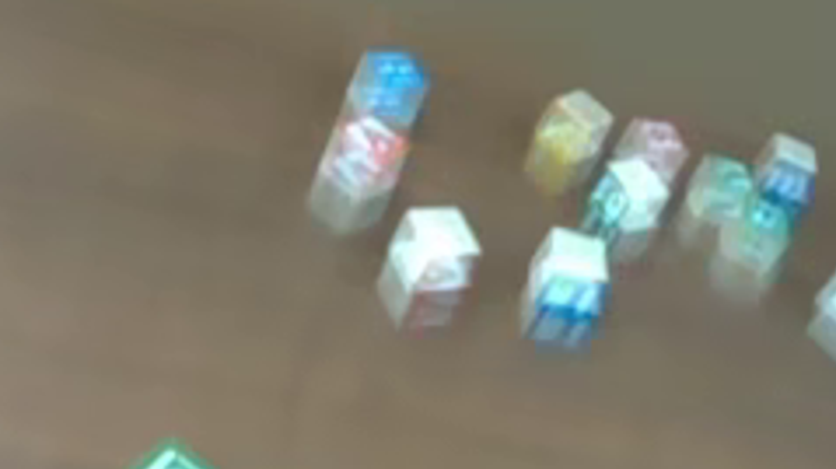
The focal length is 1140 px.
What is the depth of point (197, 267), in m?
0.496
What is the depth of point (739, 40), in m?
0.762
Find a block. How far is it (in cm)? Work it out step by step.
Position in the image: (435, 250)
Edges: (409, 326), (449, 207)
Size in pixels = sqrt((449 - 409)**2 + (326 - 207)**2) = 126 px
Actual size ~ 5.9 cm
Depth = focal length * actual size / size in pixels = 1140 * 5.9 / 126 = 53.4 cm
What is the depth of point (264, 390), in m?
0.461
